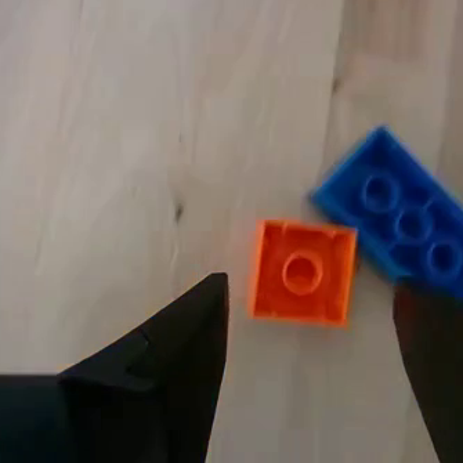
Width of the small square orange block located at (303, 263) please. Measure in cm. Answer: 3.3 cm
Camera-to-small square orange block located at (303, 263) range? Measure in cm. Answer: 14.6 cm
